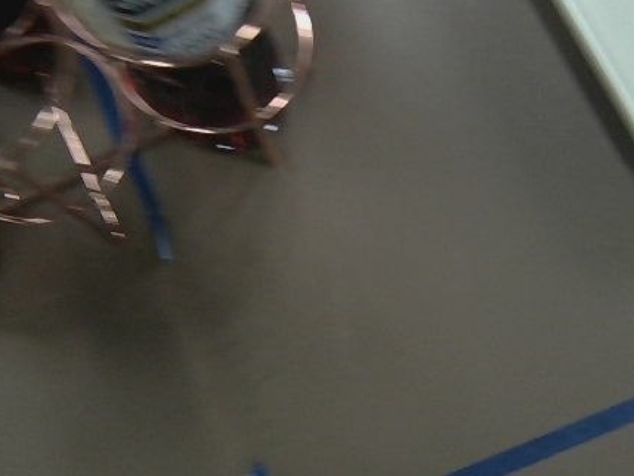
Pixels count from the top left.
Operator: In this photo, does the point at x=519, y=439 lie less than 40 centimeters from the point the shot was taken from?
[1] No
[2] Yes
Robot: 2
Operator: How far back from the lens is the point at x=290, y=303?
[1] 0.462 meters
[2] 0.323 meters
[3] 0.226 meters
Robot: 2
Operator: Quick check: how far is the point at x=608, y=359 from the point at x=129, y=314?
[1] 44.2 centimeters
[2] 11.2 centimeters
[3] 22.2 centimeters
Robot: 3
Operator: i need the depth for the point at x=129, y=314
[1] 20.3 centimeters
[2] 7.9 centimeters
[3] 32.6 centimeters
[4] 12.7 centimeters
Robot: 3
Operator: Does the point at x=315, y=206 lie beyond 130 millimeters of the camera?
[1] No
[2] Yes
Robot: 2
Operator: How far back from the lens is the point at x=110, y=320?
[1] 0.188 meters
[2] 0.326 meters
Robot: 2
